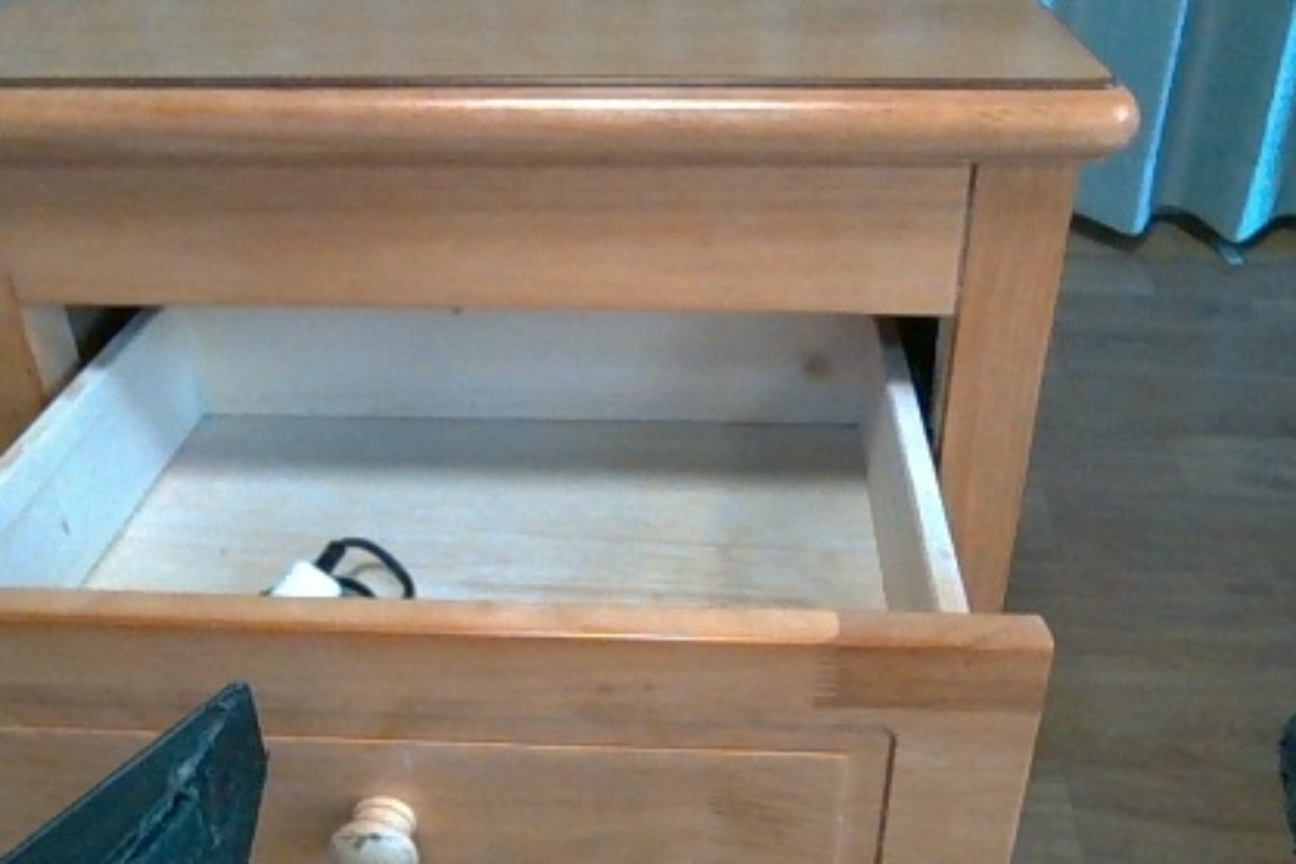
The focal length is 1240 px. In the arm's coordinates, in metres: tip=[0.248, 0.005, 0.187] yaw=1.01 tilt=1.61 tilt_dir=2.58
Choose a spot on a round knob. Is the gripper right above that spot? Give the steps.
Round knob: at (374, 843)
Going straight down, the gripper lands: below the picture
Gap right in the picture ≈ -0.091 m
Gap up in the picture ≈ 0.172 m
Picture right, in the arm's axes = (cos(yaw), sin(yaw)) = (cos(1.01), sin(1.01)) = (0.532, 0.847)
Picture up, in the arm's axes = (-sin(yaw), cos(yaw)) = (-0.847, 0.532)
Move = gap right × picture right + gap up × picture up = -0.091 × (0.532, 0.847) + 0.172 × (-0.847, 0.532) = (-0.194, 0.014) m
New position = tip + move = (0.248, 0.005) + (-0.194, 0.014) = (0.054, 0.019) m
Distance to move = √((-0.194)² + 0.014²) = 0.195 m
Lined up (within 0.02 m)? 0.195 ≥ 0.02, so no
